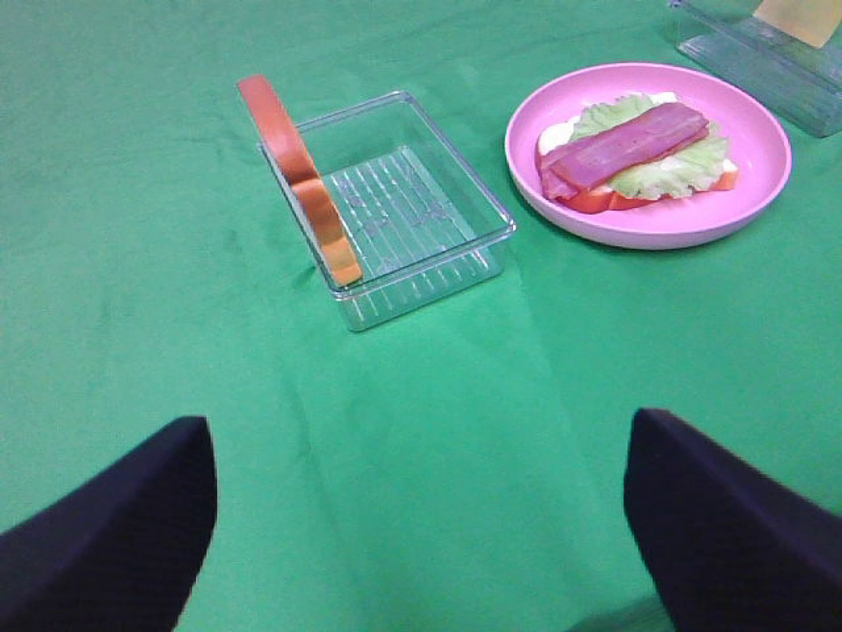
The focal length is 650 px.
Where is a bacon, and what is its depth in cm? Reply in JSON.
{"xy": [583, 163], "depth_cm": 48.9}
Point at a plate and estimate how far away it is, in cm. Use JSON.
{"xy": [703, 217], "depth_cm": 48.5}
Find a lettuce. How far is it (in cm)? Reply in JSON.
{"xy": [688, 171], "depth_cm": 48.7}
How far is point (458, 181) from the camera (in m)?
0.50
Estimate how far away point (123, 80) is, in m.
0.69
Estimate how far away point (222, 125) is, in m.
0.62
